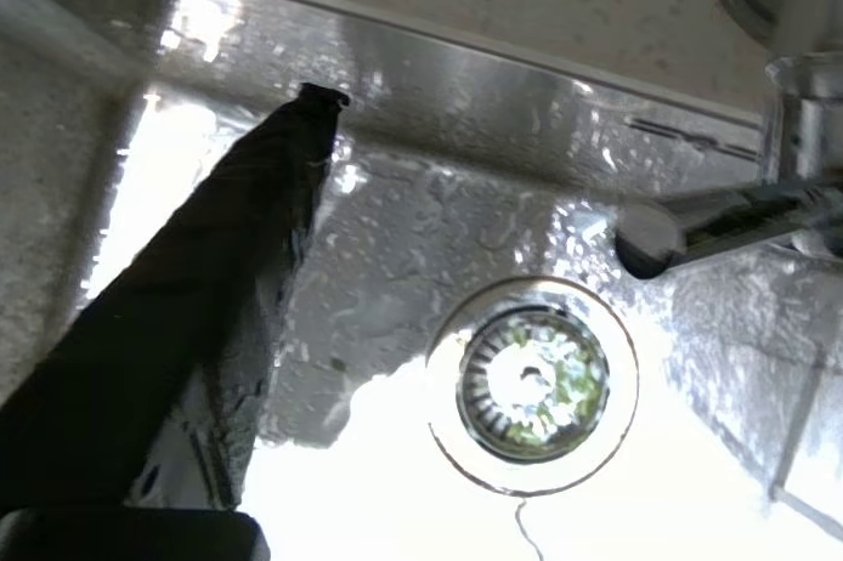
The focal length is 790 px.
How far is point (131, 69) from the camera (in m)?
0.35
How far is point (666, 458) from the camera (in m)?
0.41
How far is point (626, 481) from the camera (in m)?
0.41
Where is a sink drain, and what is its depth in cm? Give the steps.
Position in the image: (531, 362)
Edges: (532, 279), (532, 493)
Span in the image = 493 - 279 = 214 px
Real span ~ 11.1 cm
Depth = focal length * real span / span in the image = 790 * 11.1 / 214 = 41.0 cm
